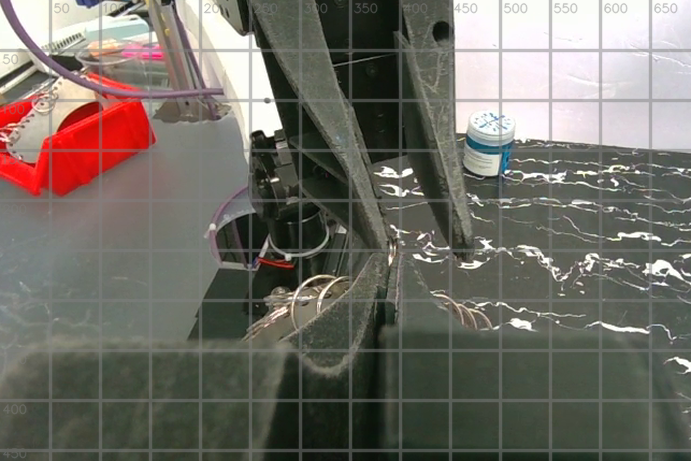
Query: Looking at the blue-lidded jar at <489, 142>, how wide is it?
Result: ~6.2 cm
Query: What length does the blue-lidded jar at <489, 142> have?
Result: ~9.1 cm
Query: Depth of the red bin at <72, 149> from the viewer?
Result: ~56.3 cm
